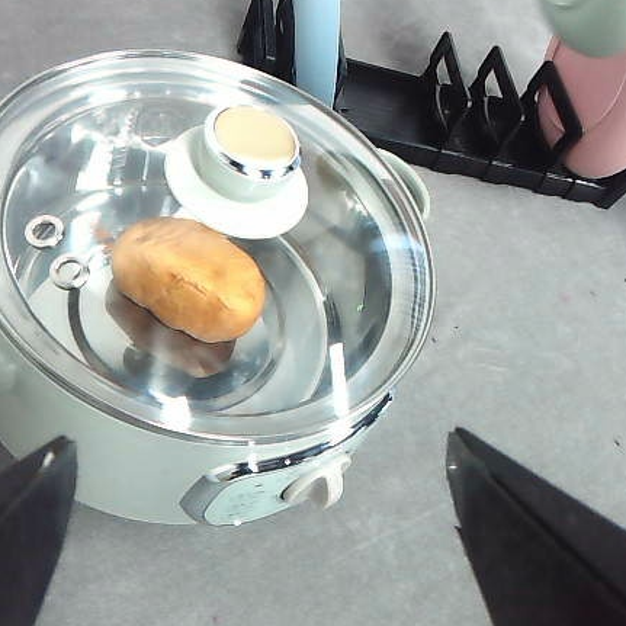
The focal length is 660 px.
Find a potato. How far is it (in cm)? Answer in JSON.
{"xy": [180, 269], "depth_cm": 36.3}
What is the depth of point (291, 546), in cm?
40.0
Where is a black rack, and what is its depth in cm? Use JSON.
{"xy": [445, 125], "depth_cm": 64.2}
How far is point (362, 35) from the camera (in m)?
0.74
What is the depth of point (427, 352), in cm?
51.9
